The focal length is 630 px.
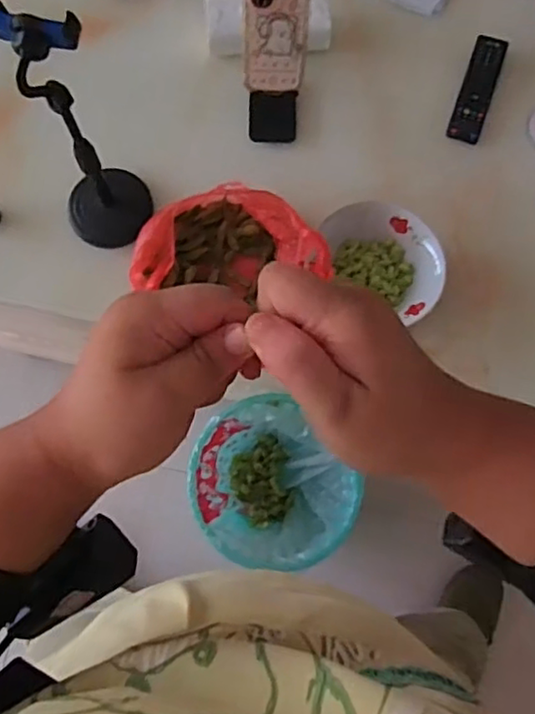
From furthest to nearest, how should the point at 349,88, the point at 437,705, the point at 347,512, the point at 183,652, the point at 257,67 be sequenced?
the point at 347,512 → the point at 349,88 → the point at 257,67 → the point at 183,652 → the point at 437,705

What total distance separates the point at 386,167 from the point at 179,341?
27.30 inches

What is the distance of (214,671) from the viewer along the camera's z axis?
0.27 meters

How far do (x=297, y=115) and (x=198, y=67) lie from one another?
0.17 meters

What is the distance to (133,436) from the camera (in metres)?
0.25

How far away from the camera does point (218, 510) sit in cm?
103.1

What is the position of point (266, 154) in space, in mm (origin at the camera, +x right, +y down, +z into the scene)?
(-2, -286, 875)

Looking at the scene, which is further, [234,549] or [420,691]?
[234,549]

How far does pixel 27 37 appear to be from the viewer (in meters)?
0.51

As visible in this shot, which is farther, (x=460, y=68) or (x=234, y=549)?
(x=234, y=549)

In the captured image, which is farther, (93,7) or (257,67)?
(93,7)

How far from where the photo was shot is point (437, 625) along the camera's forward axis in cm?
109.2

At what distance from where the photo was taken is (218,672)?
27.3cm

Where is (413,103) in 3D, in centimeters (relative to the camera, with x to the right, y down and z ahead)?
(20.6, -36.0, 88.4)

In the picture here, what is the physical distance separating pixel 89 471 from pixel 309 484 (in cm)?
85.8

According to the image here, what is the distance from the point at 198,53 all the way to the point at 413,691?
880 mm

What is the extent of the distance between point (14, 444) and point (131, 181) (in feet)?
2.04

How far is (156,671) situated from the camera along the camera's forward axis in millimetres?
282

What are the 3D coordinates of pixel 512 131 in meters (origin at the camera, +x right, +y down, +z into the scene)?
(0.336, -0.311, 0.869)

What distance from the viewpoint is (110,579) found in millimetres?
329

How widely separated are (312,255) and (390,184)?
191mm

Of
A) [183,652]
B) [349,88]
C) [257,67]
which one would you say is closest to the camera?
[183,652]

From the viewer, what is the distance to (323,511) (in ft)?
3.45
